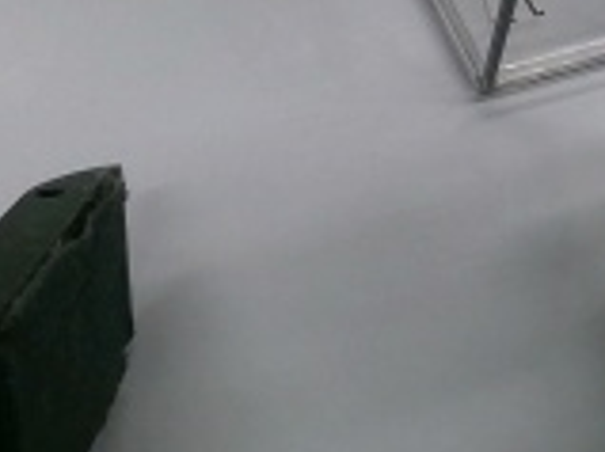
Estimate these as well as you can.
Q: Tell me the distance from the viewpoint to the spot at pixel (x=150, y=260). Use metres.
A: 0.113 metres
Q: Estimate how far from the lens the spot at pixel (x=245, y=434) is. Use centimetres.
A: 10.2 centimetres
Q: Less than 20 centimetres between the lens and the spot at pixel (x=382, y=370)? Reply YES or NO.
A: YES
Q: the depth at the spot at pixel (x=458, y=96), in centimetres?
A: 12.4 centimetres
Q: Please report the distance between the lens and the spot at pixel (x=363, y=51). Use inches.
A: 5.0 inches
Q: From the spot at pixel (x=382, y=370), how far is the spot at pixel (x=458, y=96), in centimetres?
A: 4.4 centimetres
